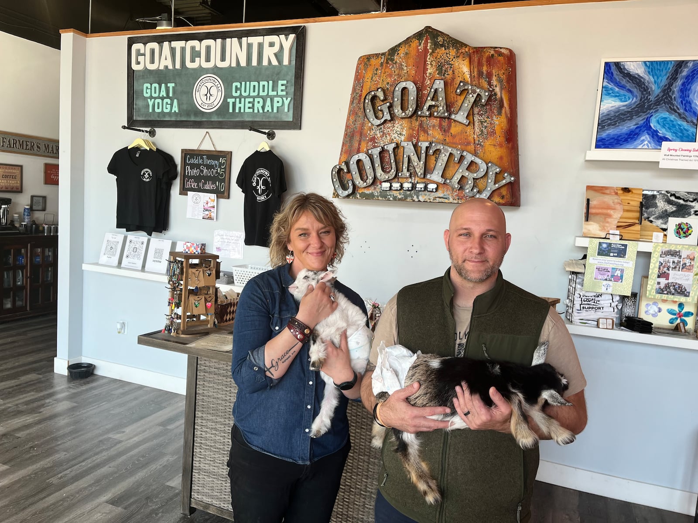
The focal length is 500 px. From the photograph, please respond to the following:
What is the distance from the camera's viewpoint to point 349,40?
368cm

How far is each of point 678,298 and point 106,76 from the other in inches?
191

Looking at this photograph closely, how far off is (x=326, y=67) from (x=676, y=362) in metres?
3.13

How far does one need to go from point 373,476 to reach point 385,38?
290 centimetres

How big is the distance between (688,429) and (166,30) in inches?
193

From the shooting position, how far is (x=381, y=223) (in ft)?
12.1

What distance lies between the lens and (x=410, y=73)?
3367 mm

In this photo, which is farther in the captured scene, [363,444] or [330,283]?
[363,444]

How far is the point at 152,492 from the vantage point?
292 centimetres

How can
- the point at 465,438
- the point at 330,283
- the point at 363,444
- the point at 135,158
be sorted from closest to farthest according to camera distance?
the point at 465,438, the point at 330,283, the point at 363,444, the point at 135,158

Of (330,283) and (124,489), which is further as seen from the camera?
(124,489)

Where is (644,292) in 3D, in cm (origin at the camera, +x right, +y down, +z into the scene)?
(185, 19, 310)

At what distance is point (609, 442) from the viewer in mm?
3240

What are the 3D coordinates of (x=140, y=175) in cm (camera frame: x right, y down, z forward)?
(-180, -75, 431)

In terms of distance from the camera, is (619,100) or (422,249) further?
(422,249)

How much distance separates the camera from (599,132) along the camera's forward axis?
10.1 feet

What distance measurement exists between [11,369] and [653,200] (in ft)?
18.2

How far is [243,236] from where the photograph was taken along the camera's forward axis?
13.6ft

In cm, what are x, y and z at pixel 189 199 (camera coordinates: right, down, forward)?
(-137, -54, 429)

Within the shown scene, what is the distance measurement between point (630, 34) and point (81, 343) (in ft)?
17.0

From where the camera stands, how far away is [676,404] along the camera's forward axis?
3102 millimetres

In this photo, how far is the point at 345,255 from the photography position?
3779 mm

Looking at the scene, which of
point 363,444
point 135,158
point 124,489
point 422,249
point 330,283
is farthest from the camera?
point 135,158
